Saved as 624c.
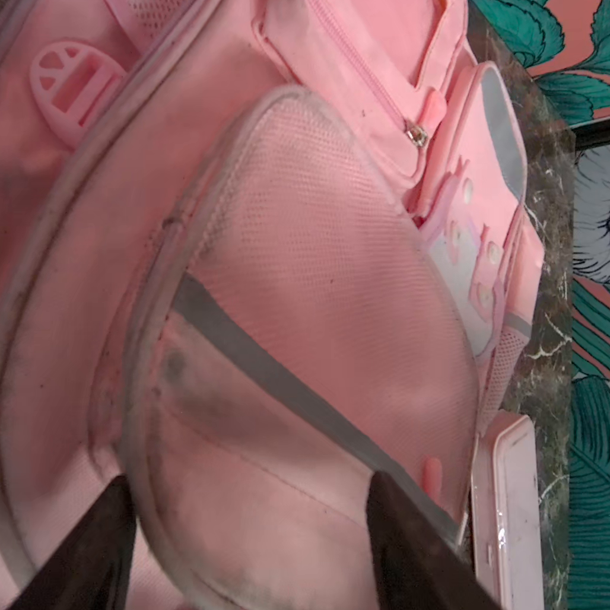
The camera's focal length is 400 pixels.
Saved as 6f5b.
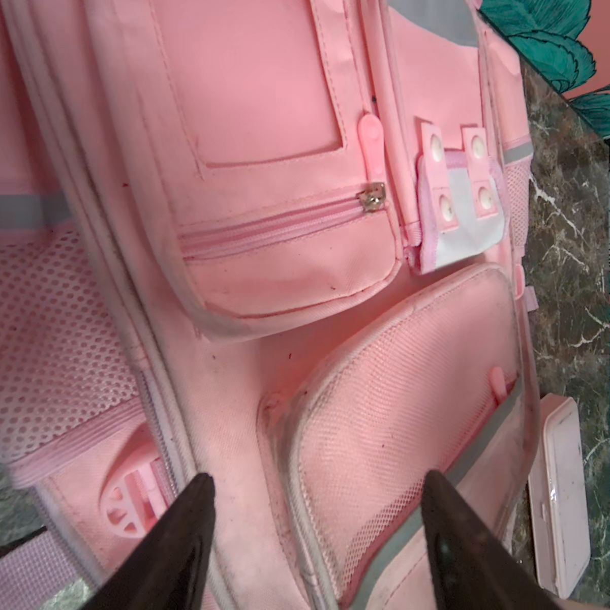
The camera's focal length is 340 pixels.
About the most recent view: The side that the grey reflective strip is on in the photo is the right.
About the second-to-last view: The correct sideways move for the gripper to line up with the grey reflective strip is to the left.
